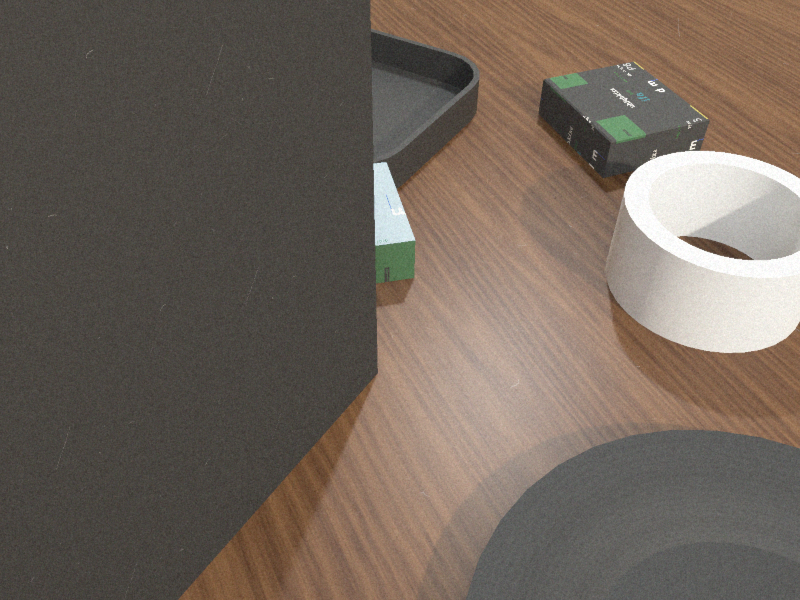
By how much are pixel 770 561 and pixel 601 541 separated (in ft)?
0.206

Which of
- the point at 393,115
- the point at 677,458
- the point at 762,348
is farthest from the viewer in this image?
the point at 393,115

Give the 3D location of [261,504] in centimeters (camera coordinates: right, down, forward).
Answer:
(-5.5, 8.1, 30.4)

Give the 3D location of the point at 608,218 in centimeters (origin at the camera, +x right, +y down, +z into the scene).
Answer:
(11.9, -4.6, 43.8)

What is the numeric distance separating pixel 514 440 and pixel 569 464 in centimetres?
3.3

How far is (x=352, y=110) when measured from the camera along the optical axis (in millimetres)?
249

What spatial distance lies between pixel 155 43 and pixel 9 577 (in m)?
0.138

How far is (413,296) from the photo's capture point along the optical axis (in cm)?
39.1

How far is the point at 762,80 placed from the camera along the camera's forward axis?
0.556 m

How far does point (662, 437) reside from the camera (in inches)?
12.19

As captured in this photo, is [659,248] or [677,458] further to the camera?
[659,248]

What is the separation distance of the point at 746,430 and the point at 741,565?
6.8 cm

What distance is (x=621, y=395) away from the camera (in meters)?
0.346

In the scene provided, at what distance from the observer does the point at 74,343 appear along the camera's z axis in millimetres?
185

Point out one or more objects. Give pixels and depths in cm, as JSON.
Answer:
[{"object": "box", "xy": [620, 117], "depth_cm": 46.7}]

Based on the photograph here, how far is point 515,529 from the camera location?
0.281m

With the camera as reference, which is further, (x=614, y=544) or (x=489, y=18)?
(x=489, y=18)

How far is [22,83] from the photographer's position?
5.78 inches
